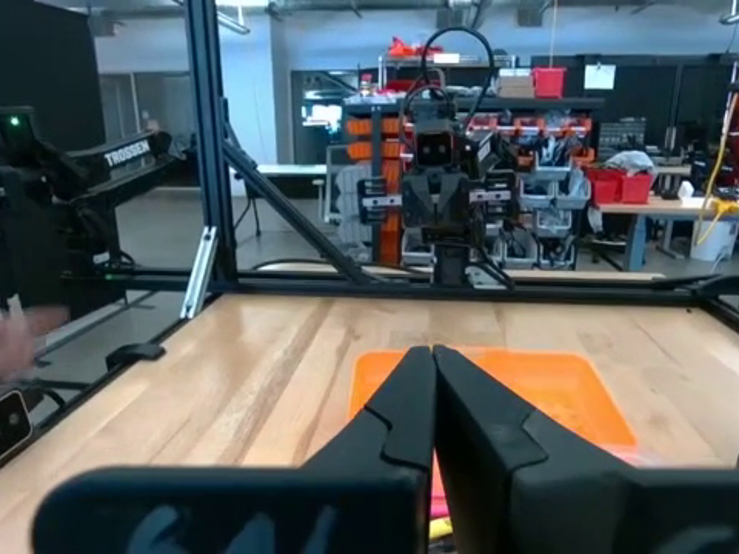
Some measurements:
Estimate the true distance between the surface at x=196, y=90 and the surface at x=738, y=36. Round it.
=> 501 centimeters
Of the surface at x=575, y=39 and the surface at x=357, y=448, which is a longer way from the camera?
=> The surface at x=575, y=39
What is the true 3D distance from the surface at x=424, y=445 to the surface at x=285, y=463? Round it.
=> 35 centimeters
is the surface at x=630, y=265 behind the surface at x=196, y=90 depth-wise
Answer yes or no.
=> Yes
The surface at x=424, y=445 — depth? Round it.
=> 6 centimeters
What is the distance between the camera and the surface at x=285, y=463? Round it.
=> 39 centimeters
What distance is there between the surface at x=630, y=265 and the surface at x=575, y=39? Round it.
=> 268 centimeters
